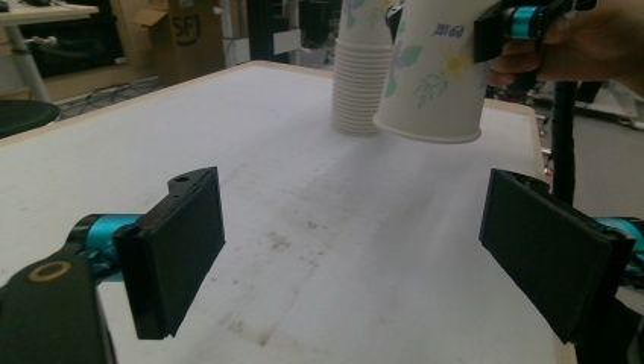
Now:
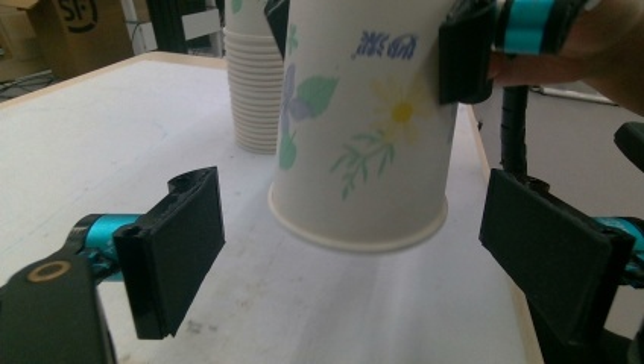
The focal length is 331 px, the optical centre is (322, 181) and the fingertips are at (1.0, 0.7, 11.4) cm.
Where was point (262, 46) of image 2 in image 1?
[365, 53]
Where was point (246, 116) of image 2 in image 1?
[346, 105]
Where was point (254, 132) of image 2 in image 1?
[351, 118]
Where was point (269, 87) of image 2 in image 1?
[369, 84]
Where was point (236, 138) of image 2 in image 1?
[333, 124]
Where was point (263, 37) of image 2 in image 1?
[367, 46]
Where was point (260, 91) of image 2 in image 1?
[361, 87]
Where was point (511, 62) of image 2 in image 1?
[550, 61]
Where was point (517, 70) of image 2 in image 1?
[557, 67]
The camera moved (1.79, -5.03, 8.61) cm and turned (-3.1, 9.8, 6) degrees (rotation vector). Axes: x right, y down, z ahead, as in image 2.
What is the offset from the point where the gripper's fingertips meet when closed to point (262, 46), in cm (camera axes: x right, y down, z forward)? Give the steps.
In image 1: (365, 53)
Lens distortion: small
With the camera's turn undone = (365, 53) rotated by (3.1, -9.8, -6) degrees = (294, 32)
Disparity in x = 294 - 262 = 32 px
Pixels from centre = 294 - 322 = -28 px
Depth = (focal length * move right - pixels from centre * move ahead) / disparity = (331 * 1.79 - (-28) * 8.61) / 32 = (592.49 - (-241.08)) / 32 = 833.57 / 32 = 26.0 cm
Right of the camera = (x - centre x) * depth / focal length = (262 - 322) * 26.0 / 331 = -4.7 cm
Down from the camera = (y - centre y) * depth / focal length = (46 - 181) * 26.0 / 331 = -10.6 cm
Offset = (right, down, depth) - fingertips = (-4.7, -10.6, 26.0) - (1.0, 0.7, 11.4) = (-5.7, -11.3, 14.6) cm
Would the fingertips close on that exact spot? no
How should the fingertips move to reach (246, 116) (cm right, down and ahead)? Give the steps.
In image 1: (346, 105)
Lens distortion: small
With the camera's turn undone = (346, 105) rotated by (3.1, -9.8, -6) degrees = (280, 86)
Disparity in x = 280 - 246 = 34 px
Pixels from centre = 280 - 322 = -42 px
Depth = (focal length * move right - pixels from centre * move ahead) / disparity = (331 * 1.79 - (-42) * 8.61) / 34 = (592.49 - (-361.62)) / 34 = 954.11 / 34 = 28.1 cm
Right of the camera = (x - centre x) * depth / focal length = (246 - 322) * 28.1 / 331 = -6.5 cm
Down from the camera = (y - centre y) * depth / focal length = (116 - 181) * 28.1 / 331 = -5.5 cm
Offset = (right, down, depth) - fingertips = (-6.5, -5.5, 28.1) - (1.0, 0.7, 11.4) = (-7.5, -6.2, 16.7) cm
Would the fingertips close on that exact spot? no
